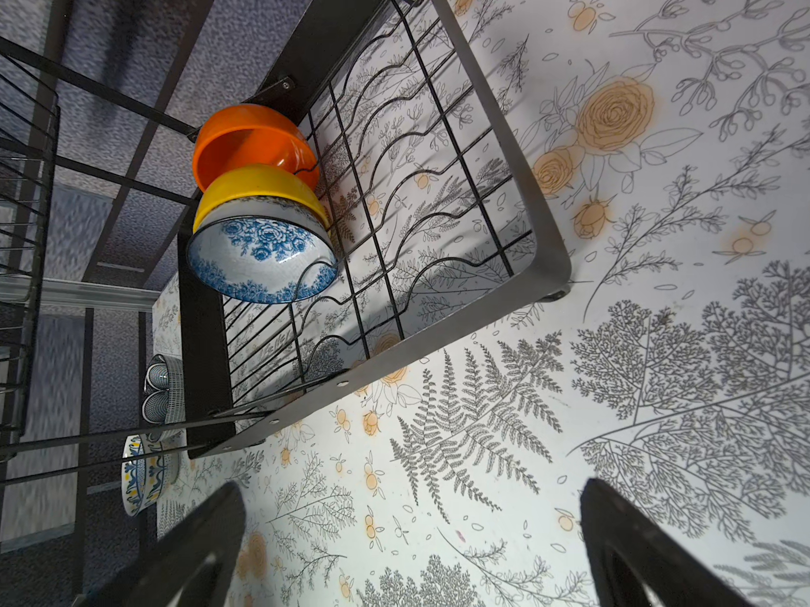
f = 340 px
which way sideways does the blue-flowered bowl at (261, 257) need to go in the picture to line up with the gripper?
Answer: right
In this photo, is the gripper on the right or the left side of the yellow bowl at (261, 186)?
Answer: right
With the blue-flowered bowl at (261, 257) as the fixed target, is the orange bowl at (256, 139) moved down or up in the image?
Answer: down
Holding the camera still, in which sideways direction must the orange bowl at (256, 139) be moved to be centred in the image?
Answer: right
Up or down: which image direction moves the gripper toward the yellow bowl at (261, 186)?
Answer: up
